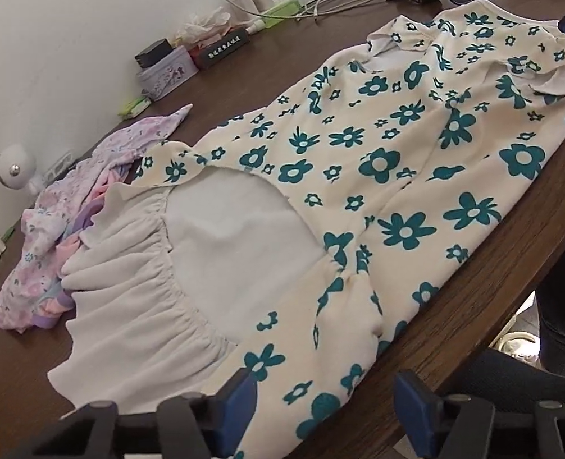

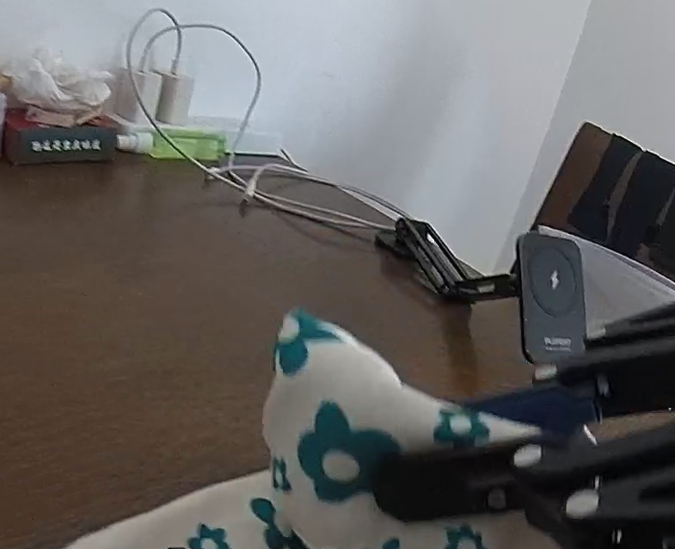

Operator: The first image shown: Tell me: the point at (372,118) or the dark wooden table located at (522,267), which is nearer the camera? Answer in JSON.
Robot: {"value": "dark wooden table located at (522,267)"}
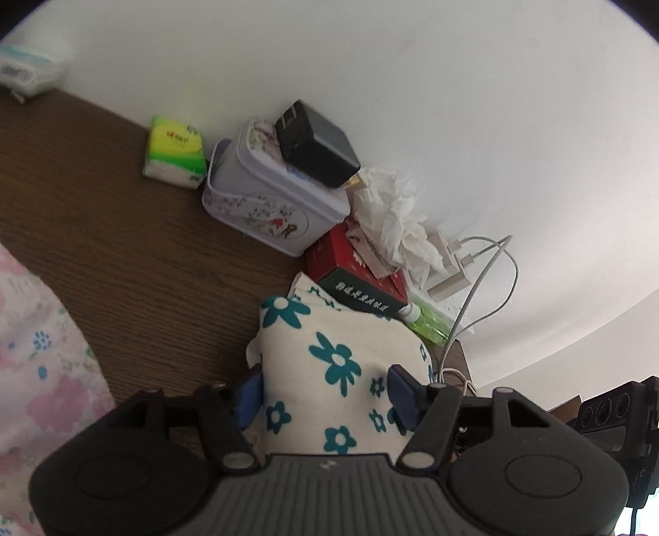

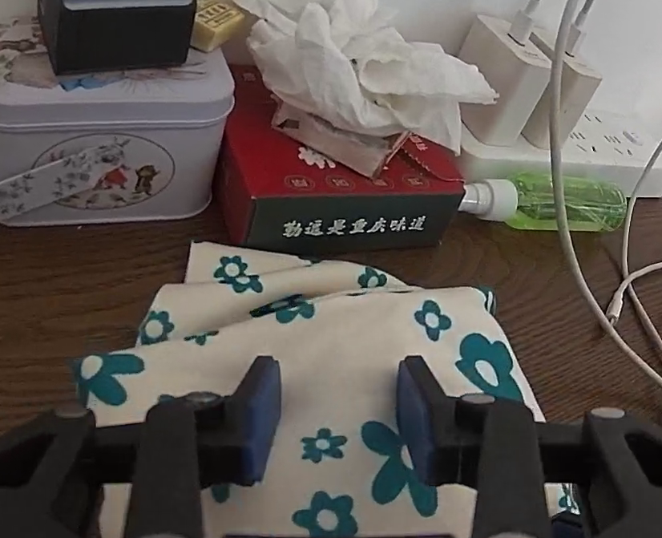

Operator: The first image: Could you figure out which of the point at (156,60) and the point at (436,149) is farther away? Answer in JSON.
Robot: {"value": "point at (156,60)"}
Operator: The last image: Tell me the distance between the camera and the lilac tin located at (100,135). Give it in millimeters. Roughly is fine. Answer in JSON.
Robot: {"value_mm": 211}
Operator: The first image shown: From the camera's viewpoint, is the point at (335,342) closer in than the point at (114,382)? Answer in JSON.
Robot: {"value": true}
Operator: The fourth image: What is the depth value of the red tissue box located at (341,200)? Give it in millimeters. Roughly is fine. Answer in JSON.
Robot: {"value_mm": 248}
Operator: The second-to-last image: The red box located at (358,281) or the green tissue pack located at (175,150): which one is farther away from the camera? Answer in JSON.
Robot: {"value": "red box"}
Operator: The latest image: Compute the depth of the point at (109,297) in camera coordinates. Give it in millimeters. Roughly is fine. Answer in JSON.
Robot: {"value_mm": 219}
